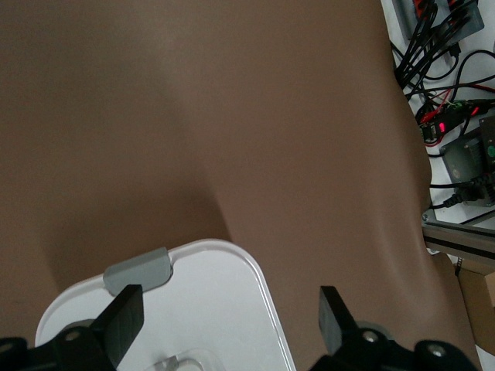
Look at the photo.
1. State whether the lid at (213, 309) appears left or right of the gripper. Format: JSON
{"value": "left"}
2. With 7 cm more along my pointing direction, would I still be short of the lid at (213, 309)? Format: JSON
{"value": true}
